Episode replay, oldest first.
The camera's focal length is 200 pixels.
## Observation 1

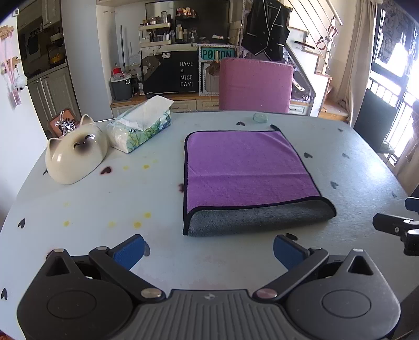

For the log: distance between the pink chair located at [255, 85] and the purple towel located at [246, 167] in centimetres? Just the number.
159.7

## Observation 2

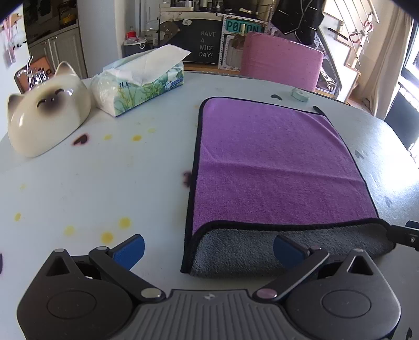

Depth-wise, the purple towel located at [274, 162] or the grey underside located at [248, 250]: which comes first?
grey underside

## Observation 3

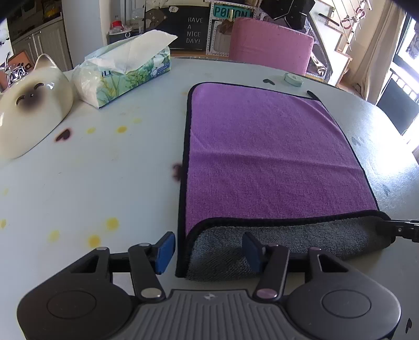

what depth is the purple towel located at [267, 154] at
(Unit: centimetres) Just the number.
23.7

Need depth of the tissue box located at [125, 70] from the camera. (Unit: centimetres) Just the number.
24.4

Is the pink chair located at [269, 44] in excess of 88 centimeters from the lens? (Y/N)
Y.

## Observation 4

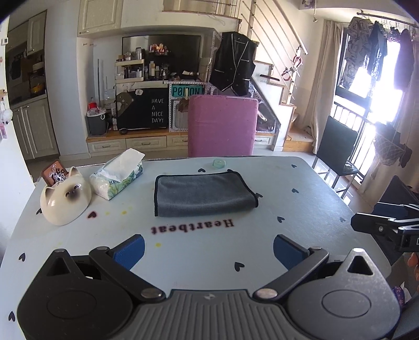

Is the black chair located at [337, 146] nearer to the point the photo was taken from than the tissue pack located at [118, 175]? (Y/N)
N.

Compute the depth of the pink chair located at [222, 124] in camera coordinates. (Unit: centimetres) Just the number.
196.0

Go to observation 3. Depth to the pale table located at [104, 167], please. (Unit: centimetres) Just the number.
20.6

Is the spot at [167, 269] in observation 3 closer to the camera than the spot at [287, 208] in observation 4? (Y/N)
Y.

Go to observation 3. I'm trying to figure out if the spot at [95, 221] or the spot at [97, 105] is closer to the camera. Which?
spot at [95, 221]

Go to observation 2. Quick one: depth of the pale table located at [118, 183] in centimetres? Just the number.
22.1

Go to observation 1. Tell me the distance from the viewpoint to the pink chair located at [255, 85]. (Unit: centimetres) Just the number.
164.9

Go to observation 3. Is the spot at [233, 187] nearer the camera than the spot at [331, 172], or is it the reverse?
spot at [233, 187]

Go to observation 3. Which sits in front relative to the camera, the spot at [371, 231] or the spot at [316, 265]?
spot at [316, 265]

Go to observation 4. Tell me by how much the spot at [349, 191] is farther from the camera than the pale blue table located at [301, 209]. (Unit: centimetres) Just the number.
143.3

